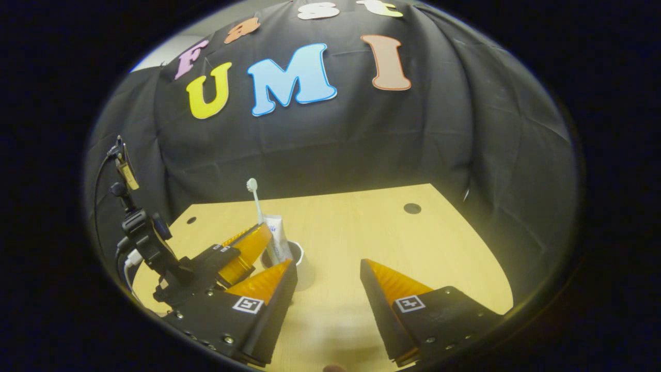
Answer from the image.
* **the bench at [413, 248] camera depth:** 0.324 meters
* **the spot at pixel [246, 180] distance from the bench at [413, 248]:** 0.695 meters
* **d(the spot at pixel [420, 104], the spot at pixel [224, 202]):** 1.010 meters
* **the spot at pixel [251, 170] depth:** 0.667 meters
